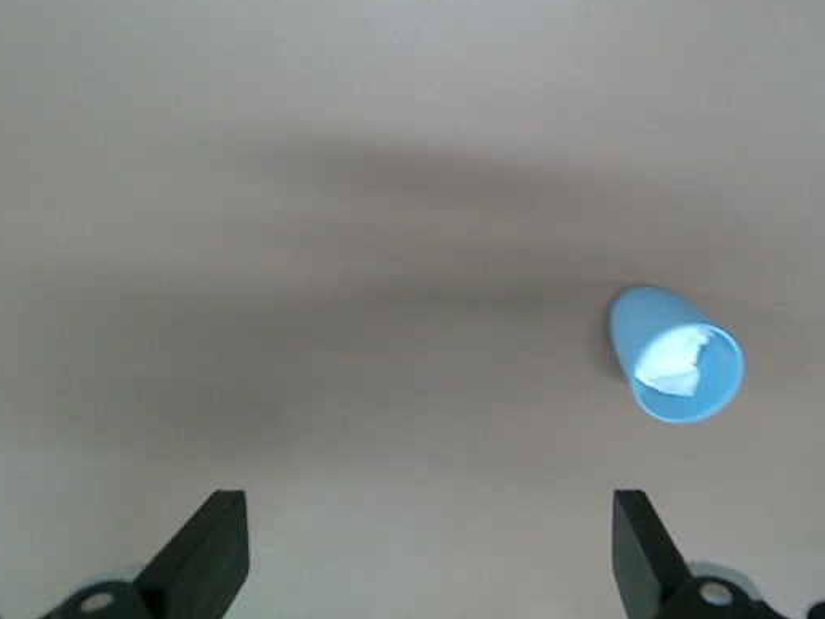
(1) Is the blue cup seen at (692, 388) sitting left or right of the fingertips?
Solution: Confirmed: right.
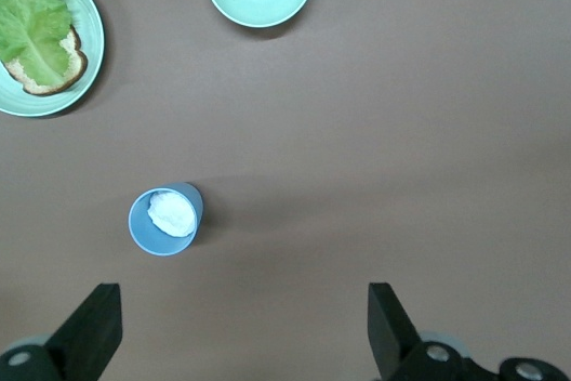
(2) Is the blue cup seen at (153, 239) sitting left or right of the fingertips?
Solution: Confirmed: left.
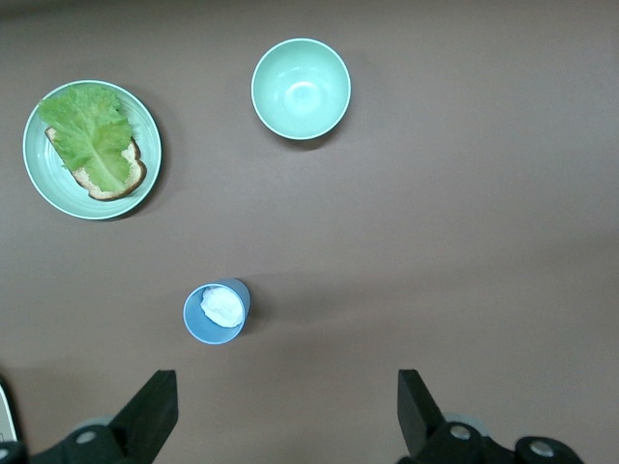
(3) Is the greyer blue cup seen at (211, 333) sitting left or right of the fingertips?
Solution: Confirmed: left.
